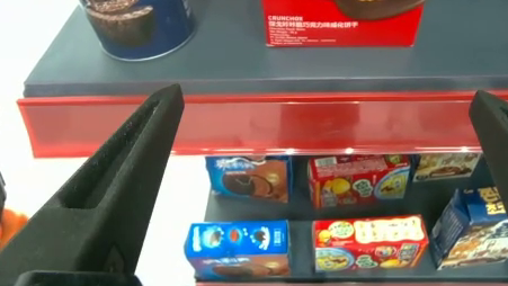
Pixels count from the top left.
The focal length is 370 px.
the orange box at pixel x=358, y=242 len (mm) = 151
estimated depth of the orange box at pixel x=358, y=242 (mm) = 496
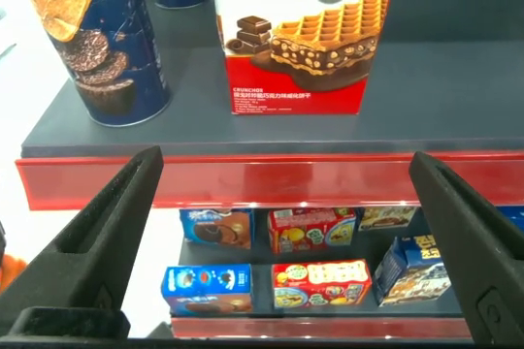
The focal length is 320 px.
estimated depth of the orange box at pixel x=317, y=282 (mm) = 495
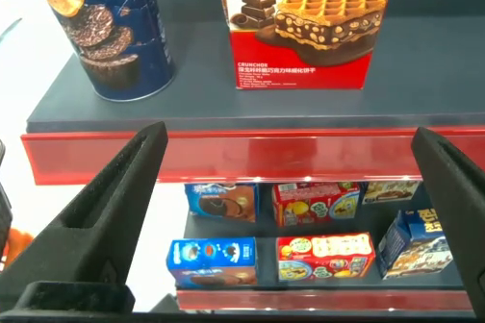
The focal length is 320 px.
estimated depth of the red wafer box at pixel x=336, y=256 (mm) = 495
